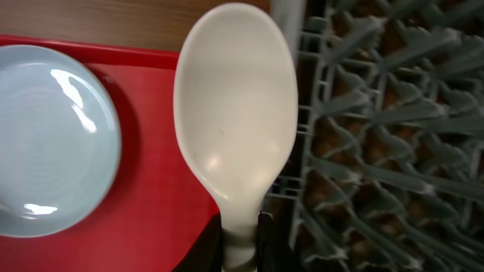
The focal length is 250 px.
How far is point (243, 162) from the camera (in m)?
0.094
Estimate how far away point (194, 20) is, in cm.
25.6
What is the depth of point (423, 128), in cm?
24.0
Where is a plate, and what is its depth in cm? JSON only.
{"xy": [61, 132], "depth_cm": 25.2}
